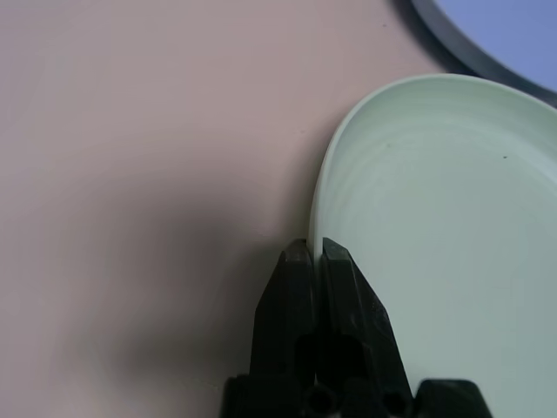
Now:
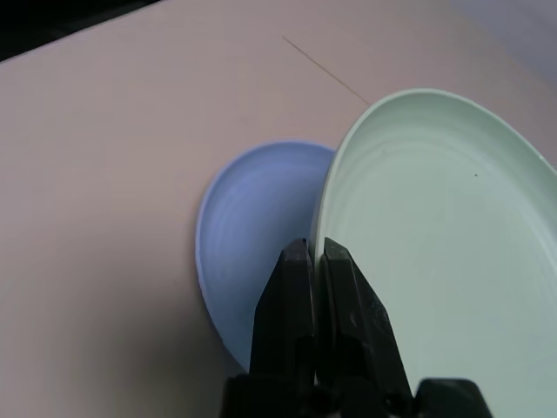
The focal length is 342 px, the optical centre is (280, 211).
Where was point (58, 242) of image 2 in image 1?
out of view
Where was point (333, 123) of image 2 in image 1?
out of view
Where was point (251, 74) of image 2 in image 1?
out of view
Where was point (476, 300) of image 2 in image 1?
out of view
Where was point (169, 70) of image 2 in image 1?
out of view
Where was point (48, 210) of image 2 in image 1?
out of view
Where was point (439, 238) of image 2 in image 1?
out of view
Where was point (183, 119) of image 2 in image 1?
out of view
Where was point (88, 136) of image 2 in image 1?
out of view
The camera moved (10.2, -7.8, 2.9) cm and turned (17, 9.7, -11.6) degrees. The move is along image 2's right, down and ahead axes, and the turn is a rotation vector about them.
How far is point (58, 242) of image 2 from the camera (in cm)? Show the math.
In image 1: out of view, so can't triangulate
Depth ≈ 18.2 cm
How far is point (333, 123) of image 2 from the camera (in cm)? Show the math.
In image 1: out of view, so can't triangulate
Depth ≈ 35.6 cm
